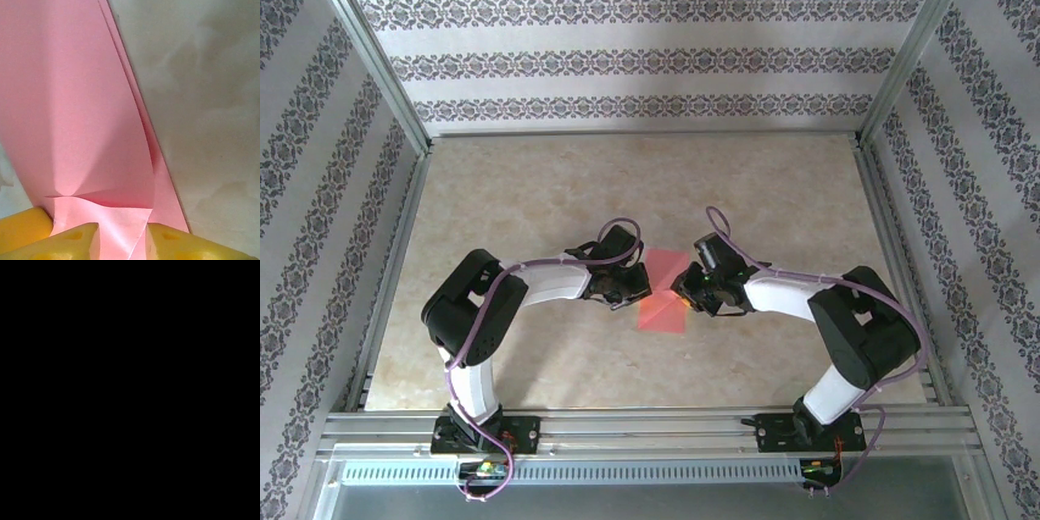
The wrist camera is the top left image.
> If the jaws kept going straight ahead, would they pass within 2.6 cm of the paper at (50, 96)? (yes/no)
No.
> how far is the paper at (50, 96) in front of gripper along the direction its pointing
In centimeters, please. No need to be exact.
4 cm.
